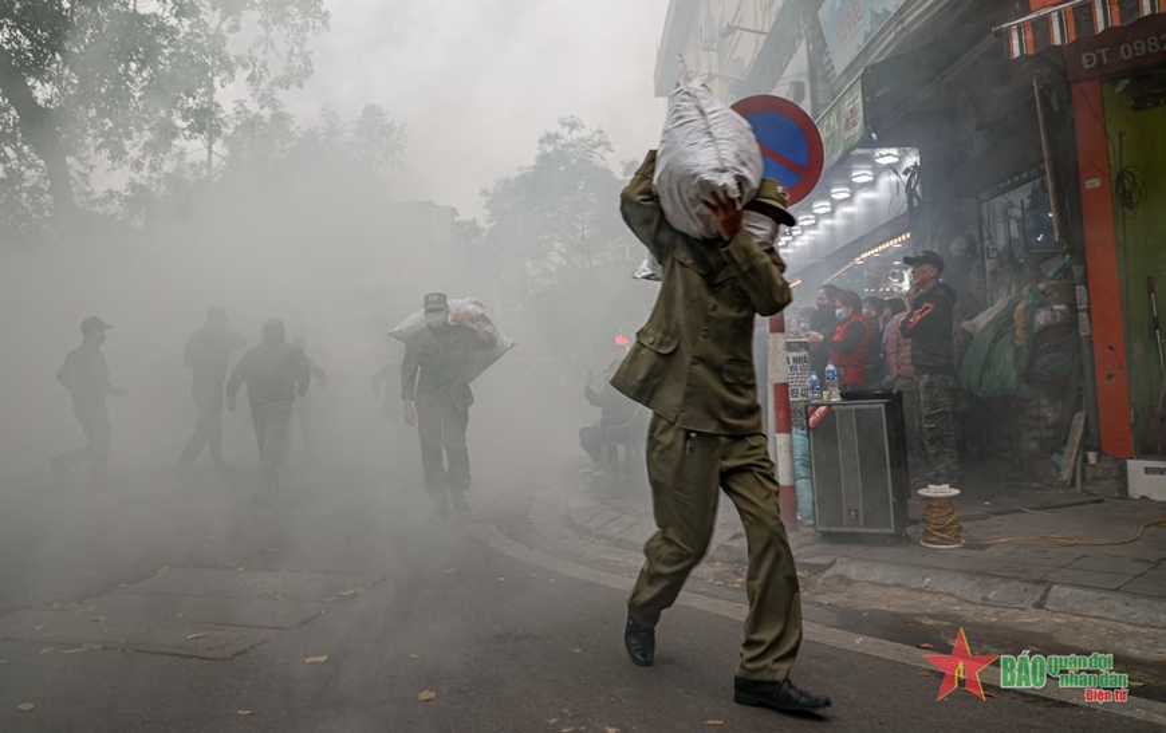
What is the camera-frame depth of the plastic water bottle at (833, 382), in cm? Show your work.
Edge pixels: (831, 360), (833, 400)
Physical size across the line of sight ~ 26.5 cm
Size in the image = sqrt((833 - 831)**2 + (400 - 360)**2) = 40 px
Focal length ~ 900 px
Depth = focal length * physical size / size in the image = 900 * 26.5 / 40 = 596.2 cm
